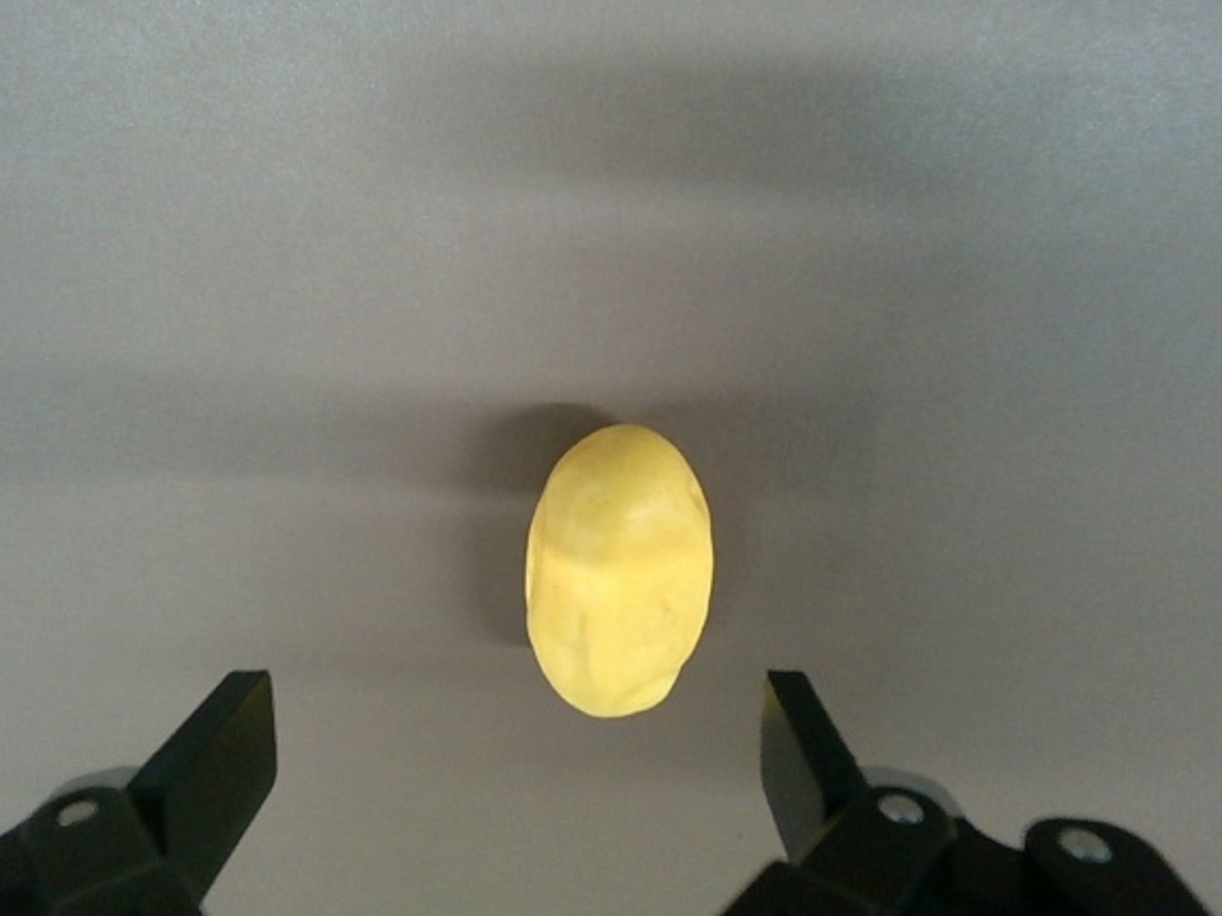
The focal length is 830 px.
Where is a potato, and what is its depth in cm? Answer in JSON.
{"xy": [619, 568], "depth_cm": 21.1}
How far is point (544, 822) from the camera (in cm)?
31.8
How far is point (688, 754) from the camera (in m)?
0.308
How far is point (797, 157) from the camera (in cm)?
23.3
